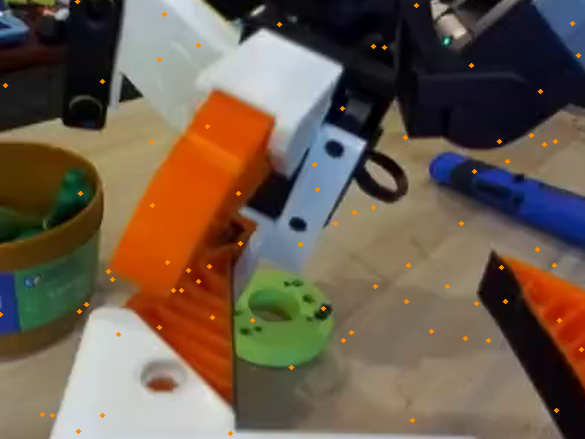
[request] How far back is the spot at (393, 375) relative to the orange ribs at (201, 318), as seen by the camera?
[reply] 268 mm
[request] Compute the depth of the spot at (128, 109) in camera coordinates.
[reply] 671 mm
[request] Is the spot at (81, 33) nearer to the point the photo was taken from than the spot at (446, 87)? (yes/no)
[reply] yes
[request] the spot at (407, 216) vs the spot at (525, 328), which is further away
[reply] the spot at (407, 216)
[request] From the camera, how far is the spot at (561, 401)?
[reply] 110 mm
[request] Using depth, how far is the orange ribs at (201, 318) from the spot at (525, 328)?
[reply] 74 mm
